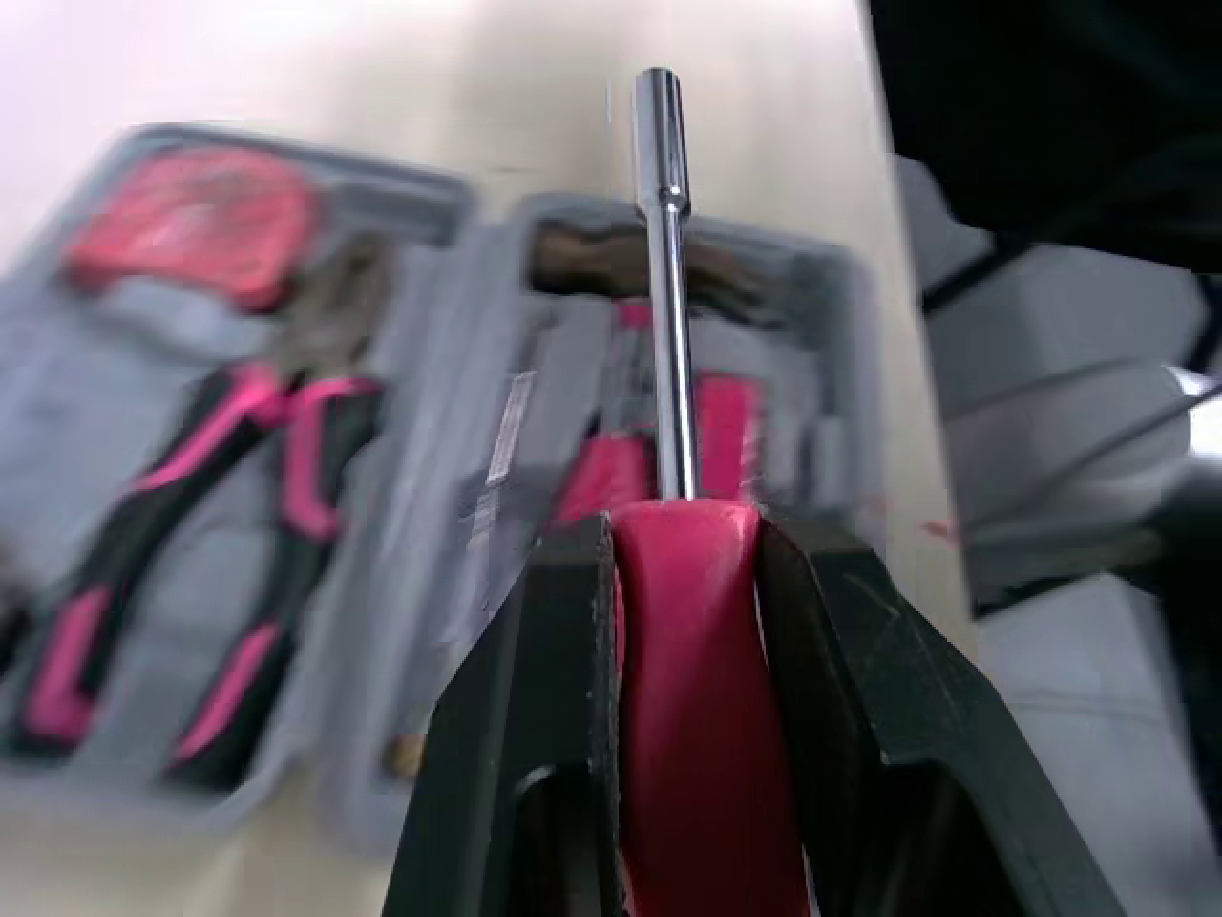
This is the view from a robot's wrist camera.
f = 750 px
### Please tell me the depth of the pink tape measure at (218,218) as seen from the camera. [cm]
22.2 centimetres.

### Planning a pinch grasp: is the pink tape measure at (218,218) narrower than the 13 centimetres finger gap?
Yes.

